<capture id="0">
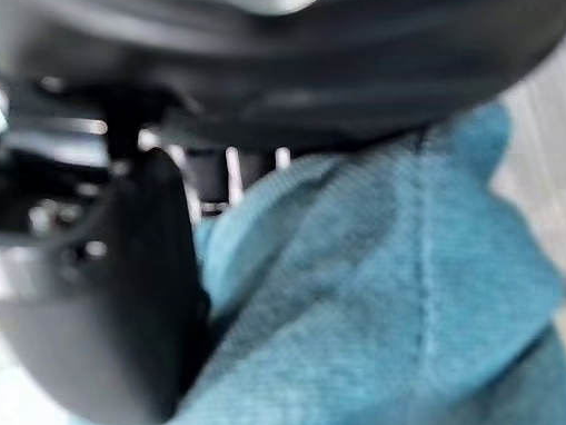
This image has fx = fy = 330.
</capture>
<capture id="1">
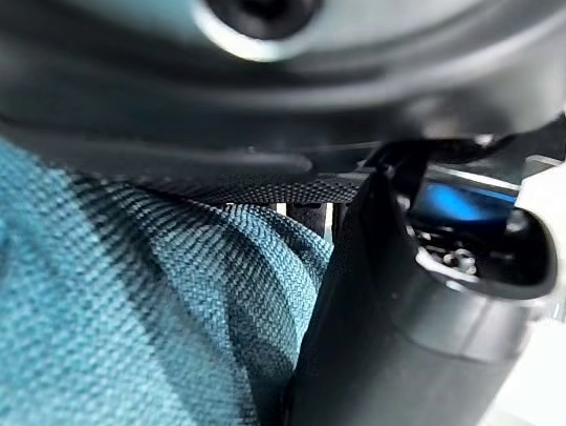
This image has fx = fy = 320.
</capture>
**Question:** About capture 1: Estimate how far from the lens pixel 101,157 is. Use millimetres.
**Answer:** 67

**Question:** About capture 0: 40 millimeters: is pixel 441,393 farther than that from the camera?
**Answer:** yes

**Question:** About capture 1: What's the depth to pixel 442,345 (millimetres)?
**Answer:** 64

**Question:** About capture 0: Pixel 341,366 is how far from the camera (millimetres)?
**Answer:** 63

